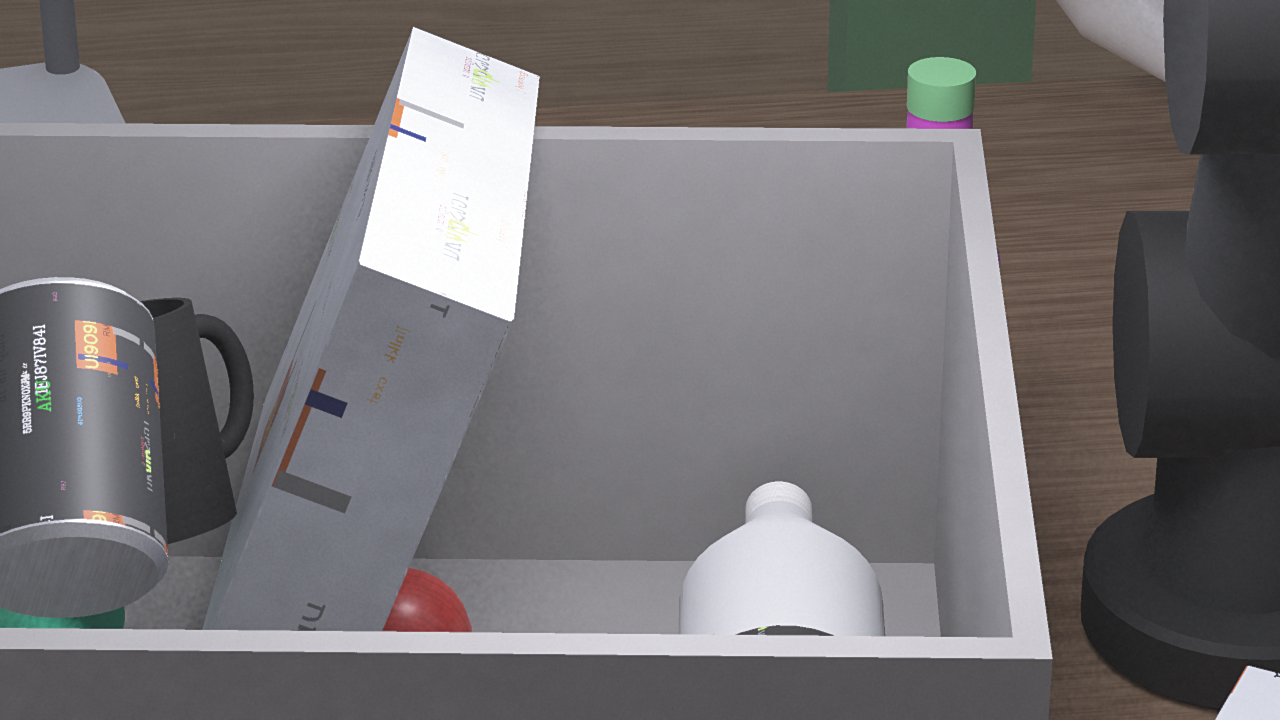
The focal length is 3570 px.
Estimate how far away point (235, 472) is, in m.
1.629
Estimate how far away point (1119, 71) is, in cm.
398.9
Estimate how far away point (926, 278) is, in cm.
157.1
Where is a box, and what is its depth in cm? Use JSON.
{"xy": [385, 351], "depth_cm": 126.6}
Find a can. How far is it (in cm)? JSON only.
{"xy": [78, 449], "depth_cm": 130.2}
